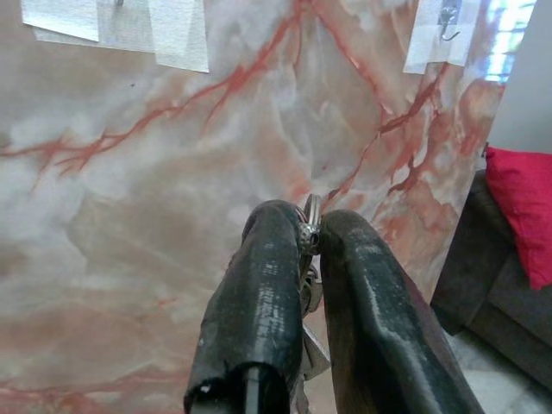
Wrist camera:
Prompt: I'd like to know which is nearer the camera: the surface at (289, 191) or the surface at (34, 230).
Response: the surface at (34, 230)

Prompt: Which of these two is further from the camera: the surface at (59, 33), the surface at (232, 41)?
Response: the surface at (232, 41)

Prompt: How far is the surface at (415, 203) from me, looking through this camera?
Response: 18 in

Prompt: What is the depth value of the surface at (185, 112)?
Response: 9 in

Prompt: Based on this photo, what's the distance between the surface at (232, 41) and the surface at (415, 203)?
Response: 13 in

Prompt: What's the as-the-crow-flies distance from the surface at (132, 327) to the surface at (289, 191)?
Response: 7 in

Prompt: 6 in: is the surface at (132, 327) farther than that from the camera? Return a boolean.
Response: true

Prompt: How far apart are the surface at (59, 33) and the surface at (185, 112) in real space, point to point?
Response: 3 in

